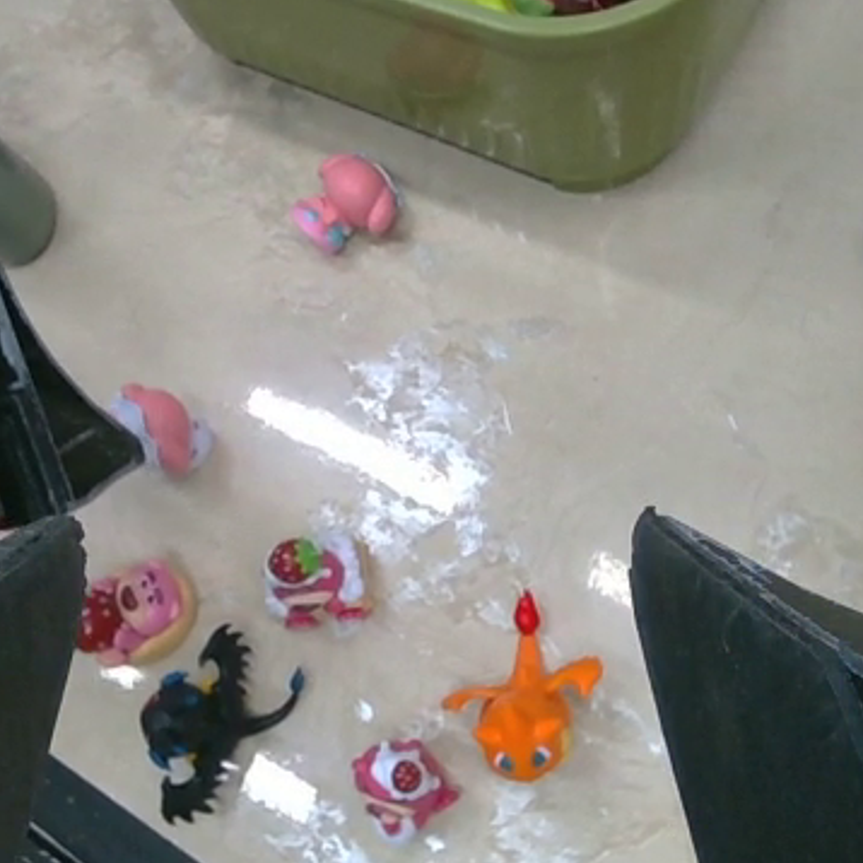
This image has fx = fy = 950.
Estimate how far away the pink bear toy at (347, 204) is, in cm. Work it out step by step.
Real size ~ 5.6 cm
Edges: (312, 240), (382, 170)
Size in the image = sqrt((382 - 312)**2 + (240 - 170)**2) = 99 px
Distance = focal length * real size / size in the image = 950 * 5.6 / 99 = 53.7 cm
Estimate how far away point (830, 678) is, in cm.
8.5
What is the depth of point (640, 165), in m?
0.51
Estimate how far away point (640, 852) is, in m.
0.43
